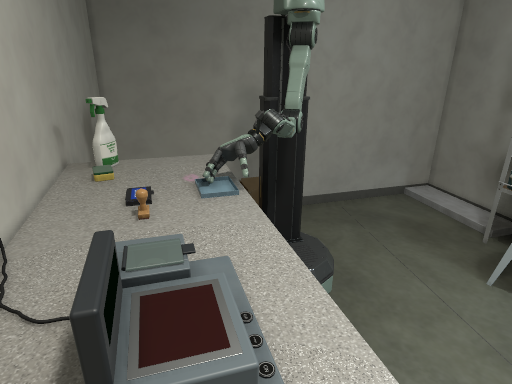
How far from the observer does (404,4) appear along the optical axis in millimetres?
2943

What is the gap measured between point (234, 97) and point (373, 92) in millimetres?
1326

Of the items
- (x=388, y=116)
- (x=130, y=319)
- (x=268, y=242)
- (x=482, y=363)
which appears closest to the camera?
(x=130, y=319)

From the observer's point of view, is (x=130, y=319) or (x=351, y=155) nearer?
(x=130, y=319)

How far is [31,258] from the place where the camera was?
2.358 feet

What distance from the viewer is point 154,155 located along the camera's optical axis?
2759mm

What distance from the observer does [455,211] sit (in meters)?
3.052

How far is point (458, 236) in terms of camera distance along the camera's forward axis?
2.755 m

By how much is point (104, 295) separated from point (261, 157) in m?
1.602

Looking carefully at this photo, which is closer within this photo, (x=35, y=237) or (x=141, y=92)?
(x=35, y=237)

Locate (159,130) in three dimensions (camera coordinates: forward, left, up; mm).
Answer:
(2703, 770, 491)

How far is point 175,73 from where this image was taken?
259.4cm

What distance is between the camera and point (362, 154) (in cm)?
334.7

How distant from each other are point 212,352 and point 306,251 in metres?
1.655

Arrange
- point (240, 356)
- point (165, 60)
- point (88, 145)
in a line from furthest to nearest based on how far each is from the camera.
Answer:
1. point (165, 60)
2. point (88, 145)
3. point (240, 356)

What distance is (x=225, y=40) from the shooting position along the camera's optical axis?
2.618 m

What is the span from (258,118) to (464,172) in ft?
9.722

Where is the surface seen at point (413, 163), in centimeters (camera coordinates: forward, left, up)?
(357.3, -166.1, 30.0)

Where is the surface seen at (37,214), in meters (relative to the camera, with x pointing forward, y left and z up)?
(0.925, 0.596, -0.061)

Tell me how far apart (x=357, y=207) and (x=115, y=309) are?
310.0 centimetres

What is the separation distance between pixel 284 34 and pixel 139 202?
1.204 metres

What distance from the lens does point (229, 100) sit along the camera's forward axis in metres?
2.784

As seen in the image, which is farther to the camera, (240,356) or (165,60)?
(165,60)
